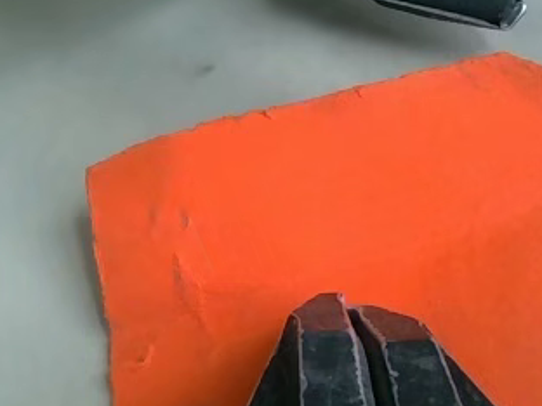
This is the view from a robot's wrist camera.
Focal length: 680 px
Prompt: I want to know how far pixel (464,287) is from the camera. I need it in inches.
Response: about 4.1 in

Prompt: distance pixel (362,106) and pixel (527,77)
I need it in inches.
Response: about 1.2 in

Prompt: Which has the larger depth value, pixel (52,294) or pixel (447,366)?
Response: pixel (52,294)

